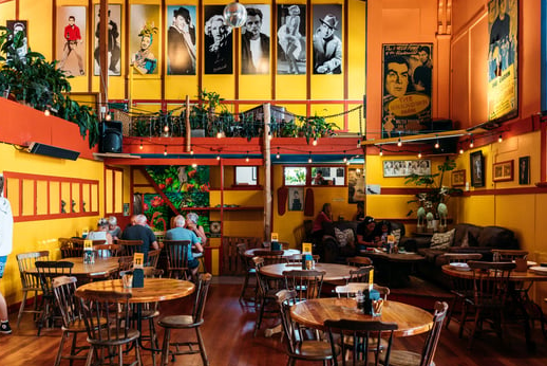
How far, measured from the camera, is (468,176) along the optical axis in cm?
912

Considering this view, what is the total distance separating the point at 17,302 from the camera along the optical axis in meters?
6.94

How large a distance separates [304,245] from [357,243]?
3693mm

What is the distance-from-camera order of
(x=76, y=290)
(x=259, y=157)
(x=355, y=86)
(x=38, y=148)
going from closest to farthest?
(x=76, y=290), (x=38, y=148), (x=259, y=157), (x=355, y=86)

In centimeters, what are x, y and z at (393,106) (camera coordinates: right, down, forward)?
(259, -166, 1037)

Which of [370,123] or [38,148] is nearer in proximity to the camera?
[38,148]

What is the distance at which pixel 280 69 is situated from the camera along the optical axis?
14.2m

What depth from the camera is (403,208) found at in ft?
33.6

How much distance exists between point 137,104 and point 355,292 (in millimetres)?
10855

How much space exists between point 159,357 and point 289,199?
7266mm

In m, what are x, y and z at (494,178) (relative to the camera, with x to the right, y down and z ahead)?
(3.64, -0.08, 7.90)

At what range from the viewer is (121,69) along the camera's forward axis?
1408 centimetres

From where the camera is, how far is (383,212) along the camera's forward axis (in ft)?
33.6

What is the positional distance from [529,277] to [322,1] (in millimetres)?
11183

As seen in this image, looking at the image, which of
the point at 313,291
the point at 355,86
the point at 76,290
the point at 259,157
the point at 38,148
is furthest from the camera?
the point at 355,86

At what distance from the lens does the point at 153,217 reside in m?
11.8

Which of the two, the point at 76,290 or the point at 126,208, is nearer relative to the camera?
the point at 76,290

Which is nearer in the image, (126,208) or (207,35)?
(126,208)

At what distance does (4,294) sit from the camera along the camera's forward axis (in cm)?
662

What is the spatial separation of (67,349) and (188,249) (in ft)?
8.89

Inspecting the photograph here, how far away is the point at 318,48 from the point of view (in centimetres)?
1423

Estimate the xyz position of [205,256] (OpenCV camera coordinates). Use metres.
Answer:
(-1.49, 1.61, 10.44)

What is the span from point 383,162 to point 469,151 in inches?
69.8
